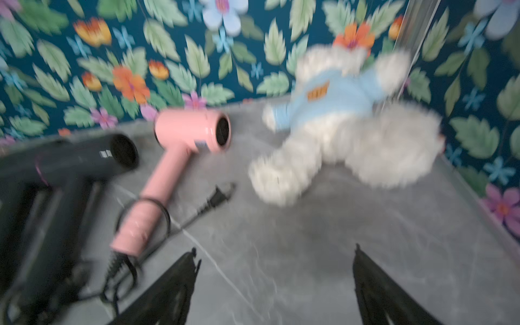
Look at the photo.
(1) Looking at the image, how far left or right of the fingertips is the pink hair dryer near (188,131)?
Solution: left 13 centimetres
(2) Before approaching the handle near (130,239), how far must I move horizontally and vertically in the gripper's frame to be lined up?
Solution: left 17 centimetres; down 10 centimetres
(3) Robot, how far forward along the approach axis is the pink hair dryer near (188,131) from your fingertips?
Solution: approximately 22 centimetres
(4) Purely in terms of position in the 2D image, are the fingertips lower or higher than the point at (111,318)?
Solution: higher
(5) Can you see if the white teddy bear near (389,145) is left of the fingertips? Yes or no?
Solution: no
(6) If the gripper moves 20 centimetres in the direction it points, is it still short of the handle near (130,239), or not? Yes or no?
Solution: no
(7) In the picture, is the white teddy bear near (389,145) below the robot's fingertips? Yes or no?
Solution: no
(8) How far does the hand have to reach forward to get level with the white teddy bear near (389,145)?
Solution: approximately 9 centimetres
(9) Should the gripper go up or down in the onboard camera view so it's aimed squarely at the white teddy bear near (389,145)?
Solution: up
